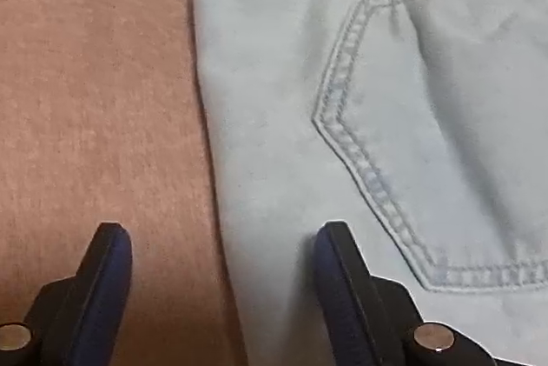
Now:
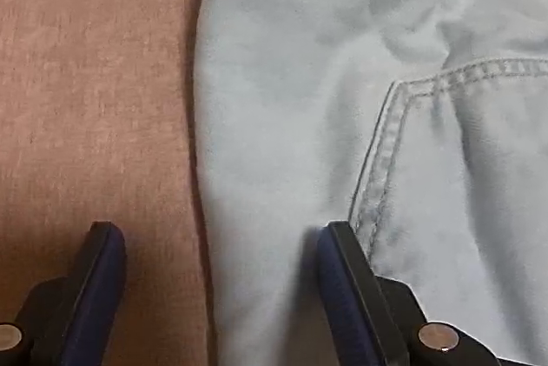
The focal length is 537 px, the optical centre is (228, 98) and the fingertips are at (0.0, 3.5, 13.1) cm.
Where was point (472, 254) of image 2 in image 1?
[431, 128]
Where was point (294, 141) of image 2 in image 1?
[273, 40]
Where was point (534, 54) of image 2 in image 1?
out of view
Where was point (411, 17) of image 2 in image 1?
out of view
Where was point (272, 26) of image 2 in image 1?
out of view
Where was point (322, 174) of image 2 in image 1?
[297, 62]
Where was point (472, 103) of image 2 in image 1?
[421, 8]
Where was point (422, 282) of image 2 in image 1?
[383, 141]
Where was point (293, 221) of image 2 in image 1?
[274, 92]
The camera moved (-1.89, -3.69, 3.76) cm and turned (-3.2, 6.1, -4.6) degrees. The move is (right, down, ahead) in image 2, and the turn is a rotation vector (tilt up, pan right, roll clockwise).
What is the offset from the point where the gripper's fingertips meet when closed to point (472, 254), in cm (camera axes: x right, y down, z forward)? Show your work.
Match in image 1: (431, 128)
Lens distortion: too large to triangulate
Depth ≈ 11.9 cm
Right of the camera ≈ 6.0 cm
Down from the camera ≈ 3.8 cm
From the fingertips = (right, down, depth) - fingertips = (6.0, 3.8, 11.9) - (0.0, 3.5, 13.1) = (6.0, 0.3, -1.2) cm
Between the fingers? no
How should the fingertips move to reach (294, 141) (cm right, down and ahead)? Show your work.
Match in image 1: (273, 40)
Lens distortion: small
Without the rotation = (273, 40) rotated by (3.2, -6.1, 4.6) degrees = (222, 11)
Disparity in y = 11 - 141 = -130 px
Pixels from centre = 11 - 98 = -87 px
Depth = (focal length × move down - pixels from centre × move ahead) / disparity = (537 × (-3.69) - (-87) × 3.76) / (-130) = (-1981.53 - (-327.12)) / (-130) = -1654.41 / (-130) = 12.7 cm
Right of the camera = (x - centre x) × depth / focal length = (294 - 228) × 12.7 / 537 = 1.6 cm
Down from the camera = (y - centre y) × depth / focal length = (141 - 98) × 12.7 / 537 = 1.0 cm
From the fingertips = (right, down, depth) - fingertips = (1.6, 1.0, 12.7) - (0.0, 3.5, 13.1) = (1.6, -2.5, -0.4) cm
Between the fingers? no
